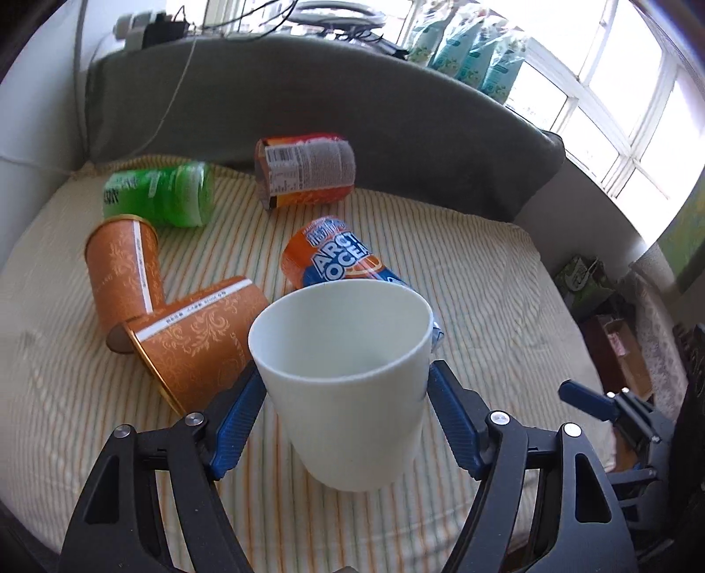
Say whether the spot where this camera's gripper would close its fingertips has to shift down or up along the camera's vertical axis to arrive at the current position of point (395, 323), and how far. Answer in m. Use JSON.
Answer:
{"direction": "up", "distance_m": 0.021}

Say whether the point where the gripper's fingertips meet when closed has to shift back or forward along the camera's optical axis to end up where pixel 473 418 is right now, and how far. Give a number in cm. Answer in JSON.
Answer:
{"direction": "back", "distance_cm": 5.7}

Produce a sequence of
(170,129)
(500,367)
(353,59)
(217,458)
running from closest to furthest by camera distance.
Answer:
(217,458) < (500,367) < (353,59) < (170,129)

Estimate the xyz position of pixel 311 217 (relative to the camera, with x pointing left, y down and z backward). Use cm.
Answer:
(4.1, -8.4, -29.5)

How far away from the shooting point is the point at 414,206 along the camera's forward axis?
0.361 metres

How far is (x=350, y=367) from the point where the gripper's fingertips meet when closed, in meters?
0.010

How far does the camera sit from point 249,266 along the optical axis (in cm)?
23.5

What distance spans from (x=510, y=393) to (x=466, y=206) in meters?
0.341

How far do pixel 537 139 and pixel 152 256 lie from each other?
0.546 meters

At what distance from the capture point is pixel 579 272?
0.526 meters

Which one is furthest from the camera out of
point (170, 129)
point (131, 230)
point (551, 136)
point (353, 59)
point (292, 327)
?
point (551, 136)

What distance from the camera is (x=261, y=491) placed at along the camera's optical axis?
128mm

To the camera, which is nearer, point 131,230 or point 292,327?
point 292,327

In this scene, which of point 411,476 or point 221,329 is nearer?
point 221,329

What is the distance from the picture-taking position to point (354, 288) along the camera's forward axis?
0.127 metres

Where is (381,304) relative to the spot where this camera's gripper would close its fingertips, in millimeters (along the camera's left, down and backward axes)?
(-16, -29, 6)

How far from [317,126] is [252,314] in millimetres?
292

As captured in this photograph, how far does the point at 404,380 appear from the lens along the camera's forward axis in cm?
8.3

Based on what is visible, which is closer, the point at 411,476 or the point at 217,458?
the point at 217,458

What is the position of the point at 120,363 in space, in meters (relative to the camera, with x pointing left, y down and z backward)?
(0.172, 0.053, -0.146)

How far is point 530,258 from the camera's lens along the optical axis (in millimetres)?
372

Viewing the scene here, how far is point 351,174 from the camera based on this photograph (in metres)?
0.271

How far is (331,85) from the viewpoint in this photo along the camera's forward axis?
27.6 centimetres

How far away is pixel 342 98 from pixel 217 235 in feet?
0.780

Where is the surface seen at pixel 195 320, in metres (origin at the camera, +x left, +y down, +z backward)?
(0.080, 0.014, -0.126)

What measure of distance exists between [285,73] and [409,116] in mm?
179

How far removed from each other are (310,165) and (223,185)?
0.127 meters
